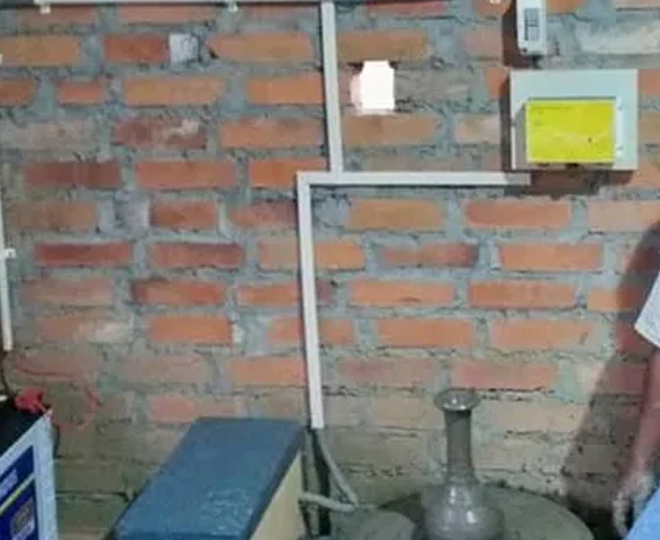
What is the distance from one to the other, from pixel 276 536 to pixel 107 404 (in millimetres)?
560

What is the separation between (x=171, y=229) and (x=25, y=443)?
0.48 meters

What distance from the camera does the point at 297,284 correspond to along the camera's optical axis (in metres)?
2.97

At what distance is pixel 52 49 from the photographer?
2956 mm

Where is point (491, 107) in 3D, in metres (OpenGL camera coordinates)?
(0.29, 0.29, -2.78)

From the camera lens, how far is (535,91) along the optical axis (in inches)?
107

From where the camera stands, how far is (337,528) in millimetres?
3033

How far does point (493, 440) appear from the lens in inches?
117

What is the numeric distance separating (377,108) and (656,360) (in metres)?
0.69

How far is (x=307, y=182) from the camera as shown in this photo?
2.89 meters

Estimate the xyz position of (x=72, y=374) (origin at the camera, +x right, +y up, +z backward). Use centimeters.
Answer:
(-51, -21, -313)

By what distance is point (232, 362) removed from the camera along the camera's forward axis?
9.97ft

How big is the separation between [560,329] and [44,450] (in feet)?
3.29

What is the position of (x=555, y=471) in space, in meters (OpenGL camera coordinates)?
(0.43, -0.38, -2.95)

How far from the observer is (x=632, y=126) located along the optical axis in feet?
8.88

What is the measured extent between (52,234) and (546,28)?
104cm

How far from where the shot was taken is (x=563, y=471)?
2942mm

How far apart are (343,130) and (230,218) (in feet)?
0.92
